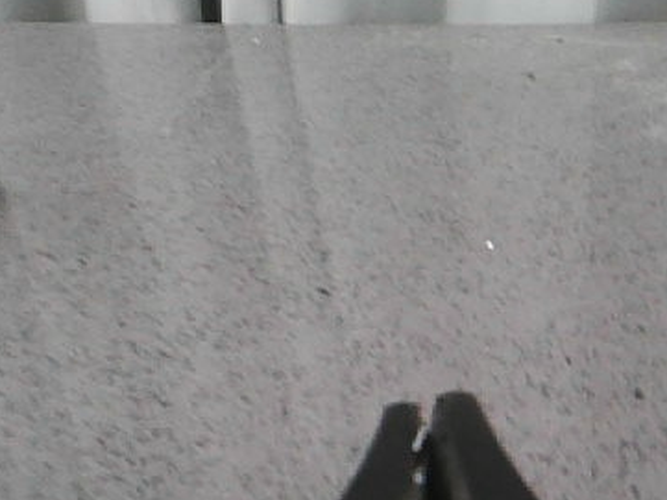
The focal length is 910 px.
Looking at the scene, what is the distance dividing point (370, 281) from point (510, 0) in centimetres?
36.0

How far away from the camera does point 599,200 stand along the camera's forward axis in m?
0.403

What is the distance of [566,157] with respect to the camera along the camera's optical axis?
0.444 m

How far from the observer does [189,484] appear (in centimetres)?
27.2

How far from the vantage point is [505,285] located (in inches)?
13.74

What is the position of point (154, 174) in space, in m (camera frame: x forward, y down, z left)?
(0.459, -0.038, 0.087)

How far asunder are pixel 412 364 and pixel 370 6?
420 mm

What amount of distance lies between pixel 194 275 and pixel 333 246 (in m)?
0.058

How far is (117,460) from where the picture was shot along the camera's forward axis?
283 mm

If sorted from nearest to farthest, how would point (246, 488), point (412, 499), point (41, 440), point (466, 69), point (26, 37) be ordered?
point (412, 499) < point (246, 488) < point (41, 440) < point (466, 69) < point (26, 37)

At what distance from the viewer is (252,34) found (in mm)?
654

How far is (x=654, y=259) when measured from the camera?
0.356m

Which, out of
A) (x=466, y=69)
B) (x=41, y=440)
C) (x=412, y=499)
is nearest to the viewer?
(x=412, y=499)

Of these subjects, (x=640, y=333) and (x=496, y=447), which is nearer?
(x=496, y=447)

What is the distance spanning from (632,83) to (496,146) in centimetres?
12.3

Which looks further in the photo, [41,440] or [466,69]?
[466,69]

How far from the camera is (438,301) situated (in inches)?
13.49

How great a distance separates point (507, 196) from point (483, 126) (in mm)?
84

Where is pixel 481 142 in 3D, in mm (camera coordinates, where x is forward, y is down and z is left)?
(467, -56, -77)

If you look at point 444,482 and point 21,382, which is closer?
point 444,482

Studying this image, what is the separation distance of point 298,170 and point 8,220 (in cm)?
13.2

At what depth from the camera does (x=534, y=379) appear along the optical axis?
29.8 centimetres

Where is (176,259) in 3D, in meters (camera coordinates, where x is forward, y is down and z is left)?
(0.385, 0.004, 0.064)
